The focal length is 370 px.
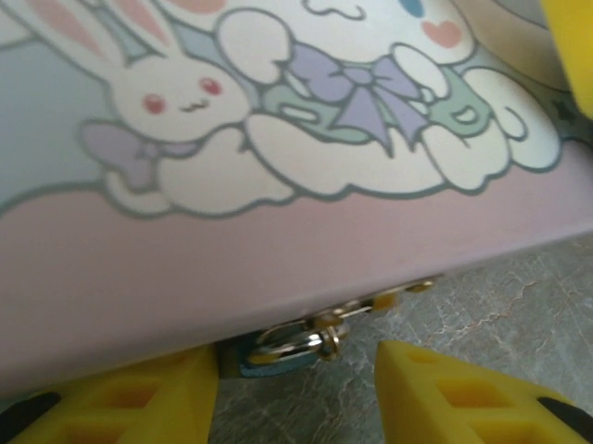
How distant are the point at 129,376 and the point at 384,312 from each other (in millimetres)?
82

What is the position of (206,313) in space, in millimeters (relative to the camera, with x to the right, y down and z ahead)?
(-12, 13, 51)

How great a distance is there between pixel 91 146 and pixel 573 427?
0.271 feet

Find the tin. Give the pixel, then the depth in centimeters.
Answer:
[278,250], 5.5 centimeters

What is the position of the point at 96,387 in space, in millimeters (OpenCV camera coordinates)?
(-36, 31, 67)

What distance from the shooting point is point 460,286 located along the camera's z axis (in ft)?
0.463

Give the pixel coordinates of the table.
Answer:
(482, 296)

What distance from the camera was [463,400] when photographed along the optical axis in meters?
0.073

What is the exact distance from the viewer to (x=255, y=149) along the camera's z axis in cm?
5.7

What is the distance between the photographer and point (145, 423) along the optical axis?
5.7 cm

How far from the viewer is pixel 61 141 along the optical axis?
0.162 ft

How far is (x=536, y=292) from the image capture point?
0.515ft

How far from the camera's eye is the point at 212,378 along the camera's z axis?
0.292 ft

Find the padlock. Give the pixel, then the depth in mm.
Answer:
[264,363], 81 mm

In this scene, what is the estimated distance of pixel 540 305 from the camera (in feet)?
0.507

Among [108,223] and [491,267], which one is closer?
[108,223]

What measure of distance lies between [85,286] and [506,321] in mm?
151

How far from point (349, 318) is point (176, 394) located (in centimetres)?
6.6

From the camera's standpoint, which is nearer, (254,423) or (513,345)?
(254,423)

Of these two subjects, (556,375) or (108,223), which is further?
(556,375)
